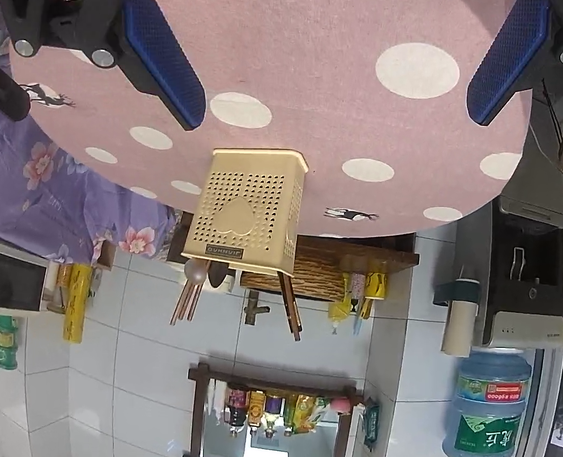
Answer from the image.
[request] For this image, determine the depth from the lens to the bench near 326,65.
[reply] approx. 9.8 inches
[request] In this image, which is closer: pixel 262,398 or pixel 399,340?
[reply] pixel 399,340
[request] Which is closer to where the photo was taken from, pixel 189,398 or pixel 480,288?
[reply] pixel 480,288
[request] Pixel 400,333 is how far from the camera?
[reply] approx. 41.3 inches
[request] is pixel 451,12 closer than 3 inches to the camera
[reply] nope
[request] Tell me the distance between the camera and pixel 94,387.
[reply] approx. 51.9 inches
